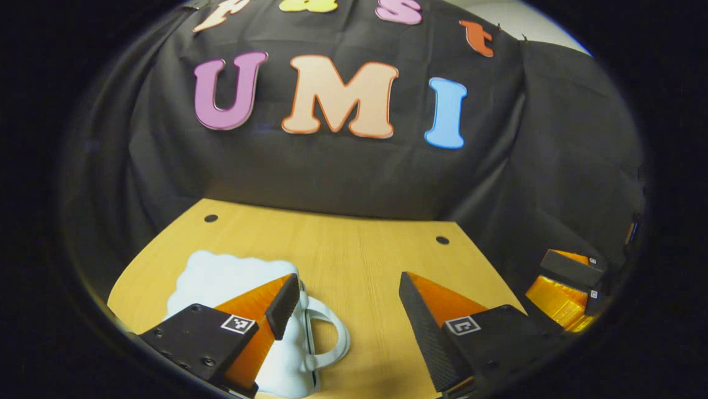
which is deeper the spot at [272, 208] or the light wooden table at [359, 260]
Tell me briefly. Probably the spot at [272, 208].
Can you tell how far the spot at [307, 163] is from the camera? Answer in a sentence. The camera is 61.3 cm from the spot at [307, 163].
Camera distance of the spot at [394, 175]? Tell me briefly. Somewhere near 66.0 cm.
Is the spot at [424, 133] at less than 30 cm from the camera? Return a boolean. False
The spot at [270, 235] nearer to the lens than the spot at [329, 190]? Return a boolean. True
